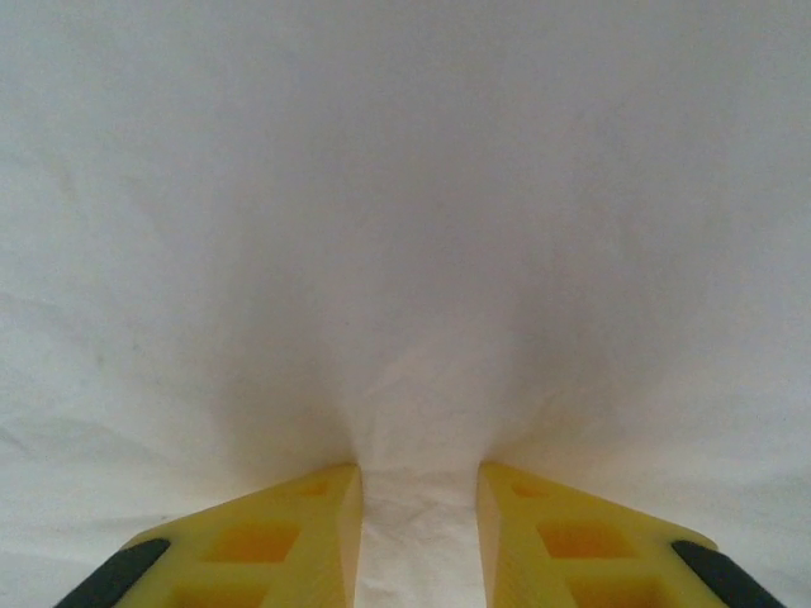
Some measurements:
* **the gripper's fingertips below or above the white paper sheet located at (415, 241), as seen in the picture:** below
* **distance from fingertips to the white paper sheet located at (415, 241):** 0.051 meters
